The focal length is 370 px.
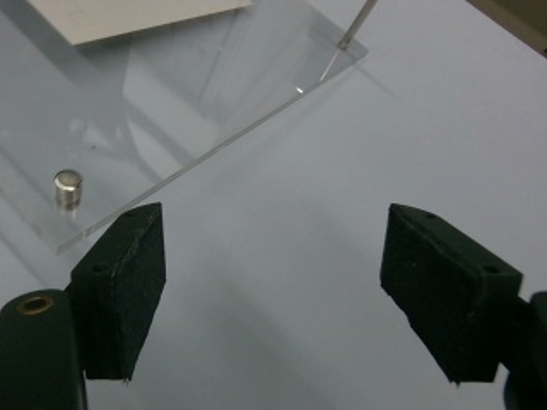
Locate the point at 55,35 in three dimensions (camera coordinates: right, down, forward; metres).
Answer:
(-0.108, -0.085, 0.175)

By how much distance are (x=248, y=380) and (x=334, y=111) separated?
0.154 meters

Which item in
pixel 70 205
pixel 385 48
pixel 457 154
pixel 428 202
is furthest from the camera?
pixel 385 48

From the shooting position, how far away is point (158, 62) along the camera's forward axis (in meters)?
0.189

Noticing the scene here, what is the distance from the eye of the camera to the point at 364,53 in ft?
0.887

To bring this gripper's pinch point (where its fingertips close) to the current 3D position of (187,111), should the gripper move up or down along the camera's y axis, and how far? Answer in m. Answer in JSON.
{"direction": "up", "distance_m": 0.052}

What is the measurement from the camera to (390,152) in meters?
0.221

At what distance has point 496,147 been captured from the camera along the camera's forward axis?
0.892 ft

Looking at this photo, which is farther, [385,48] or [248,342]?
[385,48]

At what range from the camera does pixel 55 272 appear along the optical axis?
0.414 feet

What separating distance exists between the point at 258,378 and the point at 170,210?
2.93 inches

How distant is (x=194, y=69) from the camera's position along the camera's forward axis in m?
0.196

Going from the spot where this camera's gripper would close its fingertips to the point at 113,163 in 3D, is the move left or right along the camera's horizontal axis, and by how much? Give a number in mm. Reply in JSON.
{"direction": "left", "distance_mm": 67}

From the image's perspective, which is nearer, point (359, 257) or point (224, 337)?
point (224, 337)

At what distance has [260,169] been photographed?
0.589 feet

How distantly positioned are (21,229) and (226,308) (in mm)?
82

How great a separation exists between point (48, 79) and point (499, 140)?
0.947ft

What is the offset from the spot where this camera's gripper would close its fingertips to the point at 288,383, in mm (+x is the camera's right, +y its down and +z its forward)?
(6, 59, 25)

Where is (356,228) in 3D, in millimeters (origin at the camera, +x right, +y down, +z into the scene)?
(39, 11, 182)

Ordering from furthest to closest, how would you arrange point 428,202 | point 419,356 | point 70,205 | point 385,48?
1. point 385,48
2. point 428,202
3. point 419,356
4. point 70,205

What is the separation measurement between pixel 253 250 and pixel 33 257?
8.5 cm

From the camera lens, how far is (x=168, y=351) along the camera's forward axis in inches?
4.99

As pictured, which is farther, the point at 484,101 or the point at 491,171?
the point at 484,101

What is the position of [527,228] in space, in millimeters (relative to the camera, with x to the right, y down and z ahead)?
(151, 14, 234)

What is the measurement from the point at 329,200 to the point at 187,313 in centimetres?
8.7

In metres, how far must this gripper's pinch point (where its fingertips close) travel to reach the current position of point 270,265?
0.052

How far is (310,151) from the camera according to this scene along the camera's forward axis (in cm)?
19.7
